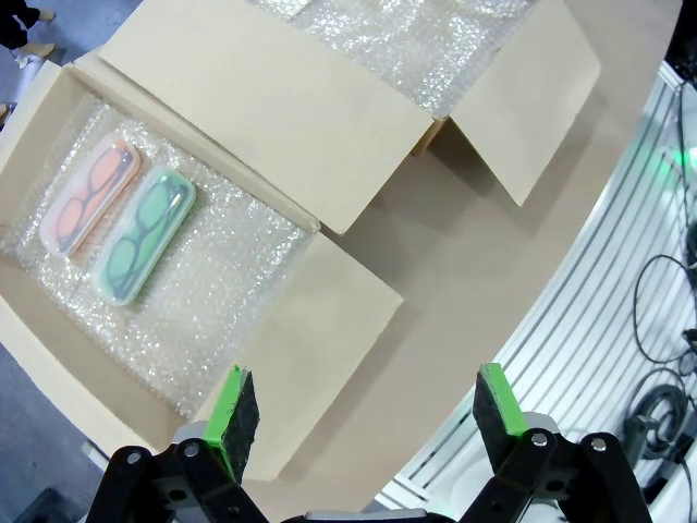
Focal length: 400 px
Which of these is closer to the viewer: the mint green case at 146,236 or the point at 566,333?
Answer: mint green case at 146,236
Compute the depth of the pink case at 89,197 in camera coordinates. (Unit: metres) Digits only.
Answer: 0.408
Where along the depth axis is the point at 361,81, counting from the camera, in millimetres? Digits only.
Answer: 329
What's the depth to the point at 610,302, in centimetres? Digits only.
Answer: 56.4
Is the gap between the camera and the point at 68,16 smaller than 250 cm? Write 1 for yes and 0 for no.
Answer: 1
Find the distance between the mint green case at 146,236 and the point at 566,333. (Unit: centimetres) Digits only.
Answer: 60.8
